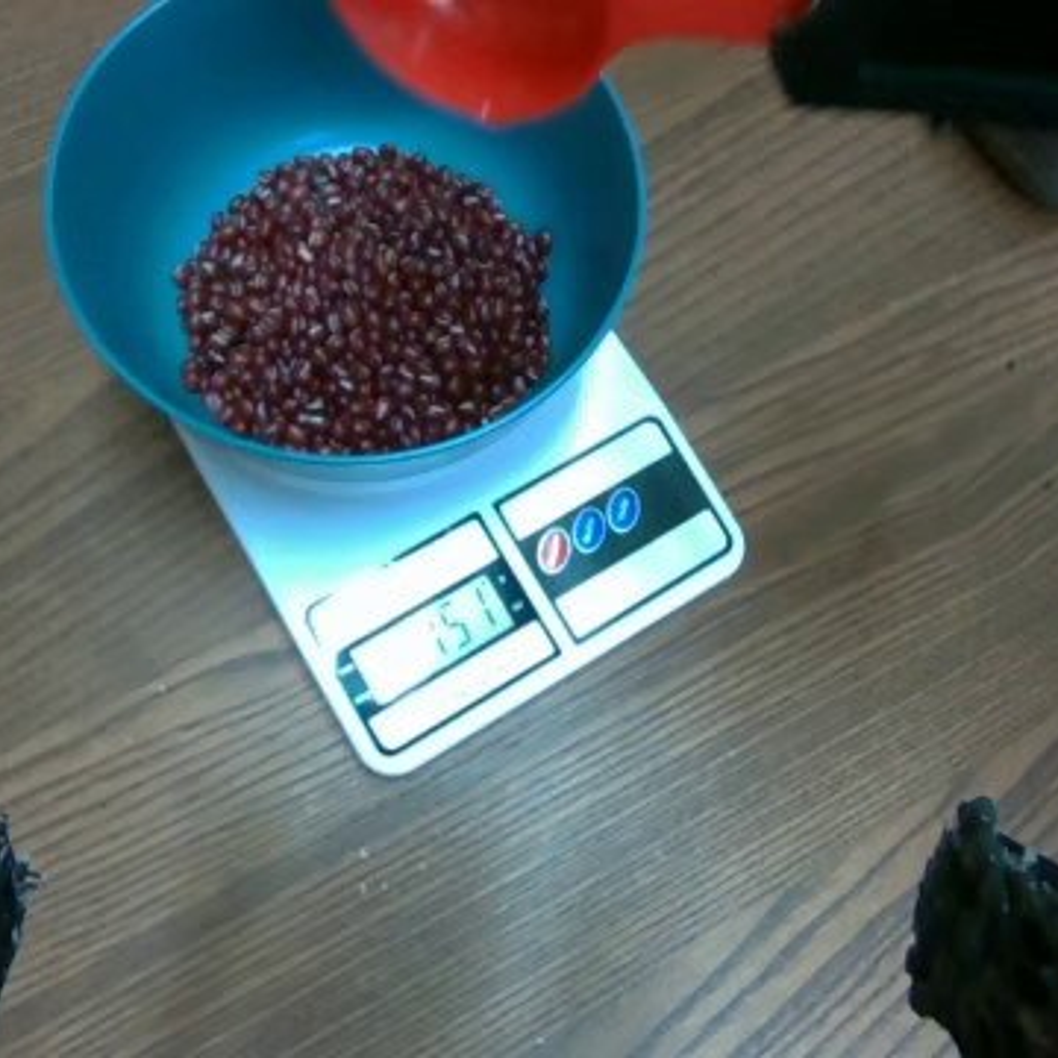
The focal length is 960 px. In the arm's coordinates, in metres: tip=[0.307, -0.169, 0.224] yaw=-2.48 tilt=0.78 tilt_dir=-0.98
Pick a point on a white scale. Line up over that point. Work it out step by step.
White scale: pixel (459, 577)
Where the gripper would land: (435, 853)
Offset right in the image ≈ 0.006 m
Offset up in the image ≈ 0.089 m
Image right, in the arm's axes = (cos(yaw), sin(yaw)) = (cos(-2.48), sin(-2.48)) = (-0.789, -0.614)
Image up, in the arm's axes = (-sin(yaw), cos(yaw)) = (0.614, -0.789)
Move = offset right × image right + offset up × image up = 0.006 × (-0.789, -0.614) + 0.089 × (0.614, -0.789) = (0.050, -0.074) m
Target = tip + move = (0.307, -0.169) + (0.050, -0.074) = (0.357, -0.243) m
Length of the move = √(0.050² + (-0.074)²) = 0.089 m
Lined up before moving (within 0.02 m)? 0.089 ≥ 0.02, so no
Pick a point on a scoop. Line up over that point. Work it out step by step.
Scoop: pixel (498, 57)
Where the gripper would land: (435, 853)
Offset right in the image ≈ 0.008 m
Offset up in the image ≈ 0.168 m
Image right, in the arm's axes = (cos(yaw), sin(yaw)) = (cos(-2.48), sin(-2.48)) = (-0.789, -0.614)
Image up, in the arm's axes = (-sin(yaw), cos(yaw)) = (0.614, -0.789)
Move = offset right × image right + offset up × image up = 0.008 × (-0.789, -0.614) + 0.168 × (0.614, -0.789) = (0.097, -0.137) m
Target = tip + move = (0.307, -0.169) + (0.097, -0.137) = (0.404, -0.306) m
Length of the move = √(0.097² + (-0.137)²) = 0.168 m
Lined up before moving (within 0.02 m)? 0.168 ≥ 0.02, so no
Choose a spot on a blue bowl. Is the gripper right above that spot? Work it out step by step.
Blue bowl: pixel (230, 86)
Where the gripper would land: (435, 853)
Offset right in the image ≈ -0.074 m
Offset up in the image ≈ 0.239 m
Image right, in the arm's axes = (cos(yaw), sin(yaw)) = (cos(-2.48), sin(-2.48)) = (-0.789, -0.614)
Image up, in the arm's axes = (-sin(yaw), cos(yaw)) = (0.614, -0.789)
Move = offset right × image right + offset up × image up = -0.074 × (-0.789, -0.614) + 0.239 × (0.614, -0.789) = (0.205, -0.143) m
Target = tip + move = (0.307, -0.169) + (0.205, -0.143) = (0.512, -0.312) m
Length of the move = √(0.205² + (-0.143)²) = 0.250 m
Lined up (within 0.02 m)? 0.250 ≥ 0.02, so no
